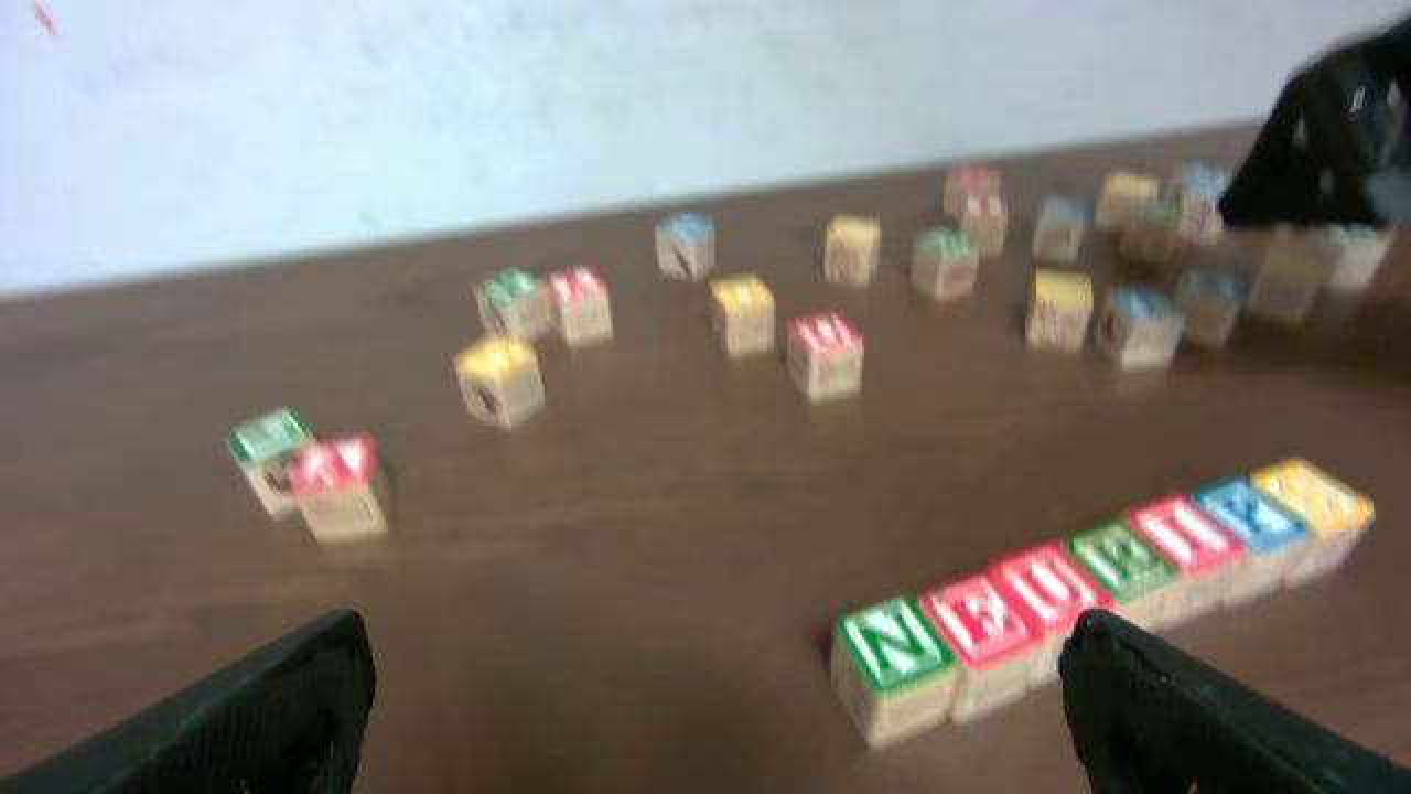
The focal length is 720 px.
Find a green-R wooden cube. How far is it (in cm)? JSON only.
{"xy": [1110, 550], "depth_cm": 25.2}
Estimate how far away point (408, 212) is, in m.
0.55
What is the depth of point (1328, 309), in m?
0.43
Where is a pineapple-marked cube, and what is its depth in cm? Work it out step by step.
Location: (497, 365)
Edge pixels: (490, 339), (512, 426)
Apparent size = sqrt((512 - 490)**2 + (426 - 339)**2) = 90 px
Real size ~ 4.7 cm
Depth = focal length * real size / apparent size = 720 * 4.7 / 90 = 37.6 cm
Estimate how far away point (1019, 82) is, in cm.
63.8
